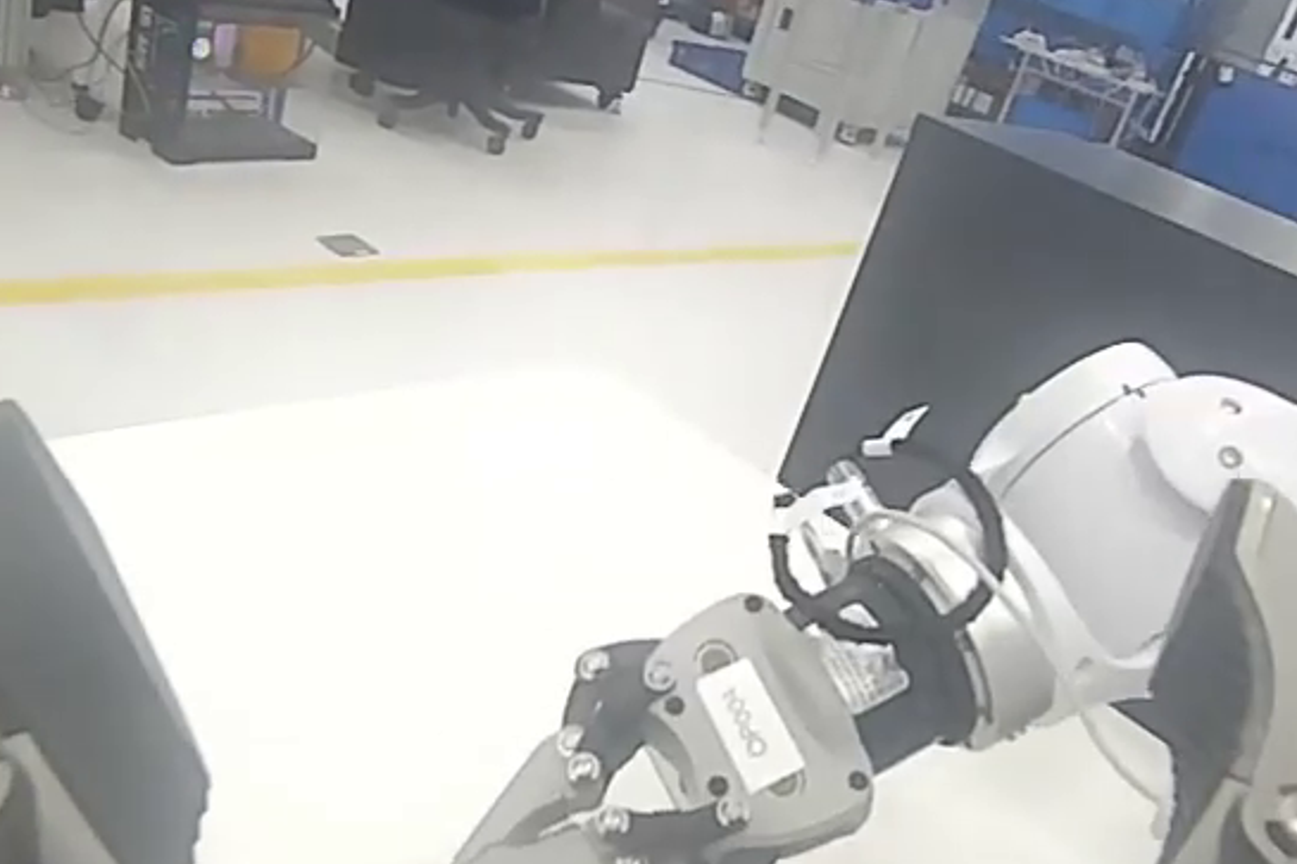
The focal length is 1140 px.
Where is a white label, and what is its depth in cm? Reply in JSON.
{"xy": [743, 715], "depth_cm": 32.0}
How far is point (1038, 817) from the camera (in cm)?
59.4
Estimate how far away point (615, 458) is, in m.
0.816
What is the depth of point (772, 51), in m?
6.303
